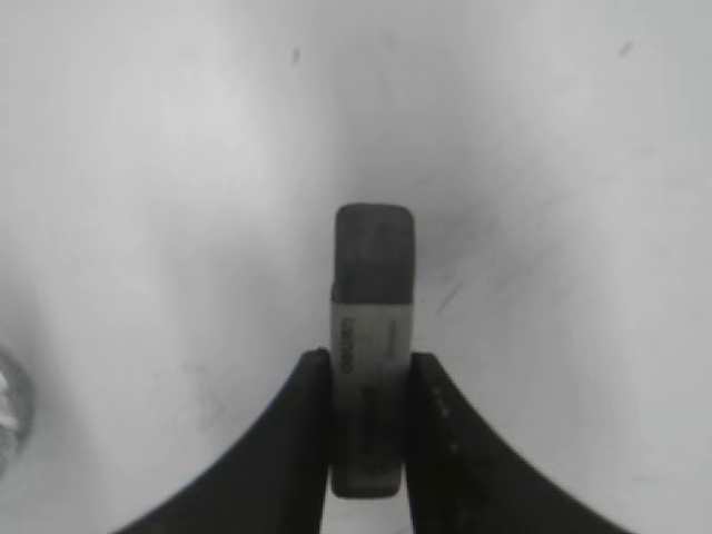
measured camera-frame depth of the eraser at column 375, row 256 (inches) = 4
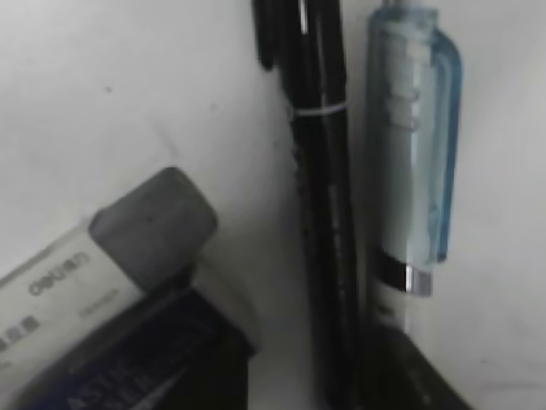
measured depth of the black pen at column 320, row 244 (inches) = 4
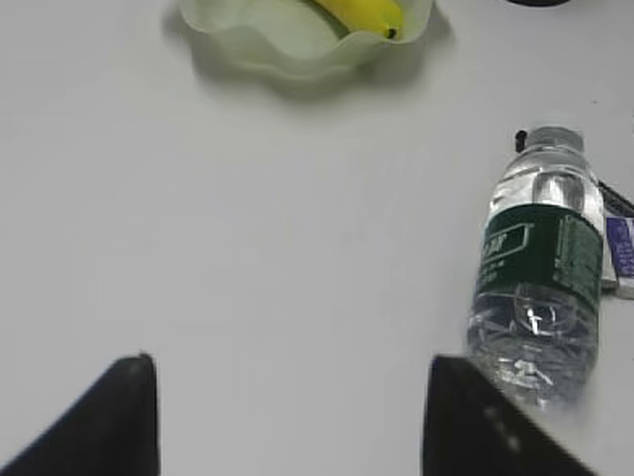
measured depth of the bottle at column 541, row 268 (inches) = 15
